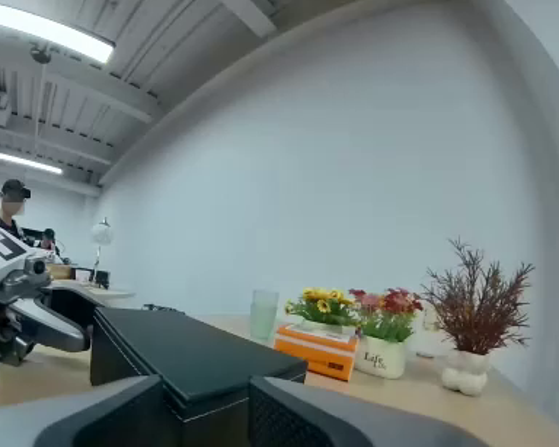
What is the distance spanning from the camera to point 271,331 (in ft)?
1.92

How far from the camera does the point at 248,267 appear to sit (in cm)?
124.1

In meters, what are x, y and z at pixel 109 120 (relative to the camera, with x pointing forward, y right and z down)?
(2.247, -2.037, -1.473)

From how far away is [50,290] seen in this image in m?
0.16

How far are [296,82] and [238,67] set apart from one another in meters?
0.60

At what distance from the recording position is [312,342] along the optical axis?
1.284ft

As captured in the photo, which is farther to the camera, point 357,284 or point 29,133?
point 29,133

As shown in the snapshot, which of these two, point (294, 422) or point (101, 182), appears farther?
point (101, 182)

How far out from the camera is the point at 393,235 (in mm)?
906

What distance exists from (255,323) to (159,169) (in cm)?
199.6

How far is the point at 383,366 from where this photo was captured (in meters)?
0.41

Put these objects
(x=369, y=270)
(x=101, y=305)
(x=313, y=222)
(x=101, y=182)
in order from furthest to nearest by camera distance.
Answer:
(x=101, y=182) > (x=313, y=222) > (x=369, y=270) > (x=101, y=305)

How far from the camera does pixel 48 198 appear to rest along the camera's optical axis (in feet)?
8.40

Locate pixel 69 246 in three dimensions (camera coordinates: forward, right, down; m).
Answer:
(2.771, -3.699, 0.239)

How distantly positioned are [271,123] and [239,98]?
43.9 cm

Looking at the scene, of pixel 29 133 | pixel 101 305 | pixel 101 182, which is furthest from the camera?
pixel 101 182

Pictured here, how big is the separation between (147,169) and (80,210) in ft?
7.72

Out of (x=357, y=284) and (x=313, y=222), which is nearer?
(x=357, y=284)

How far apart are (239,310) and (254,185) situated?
29.64 inches

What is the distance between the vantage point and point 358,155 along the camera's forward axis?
41.68 inches

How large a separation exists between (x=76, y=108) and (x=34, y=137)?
0.81 meters

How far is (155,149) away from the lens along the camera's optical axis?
84.73 inches

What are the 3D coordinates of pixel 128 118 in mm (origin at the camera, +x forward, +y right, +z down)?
(2305, -1768, -1435)
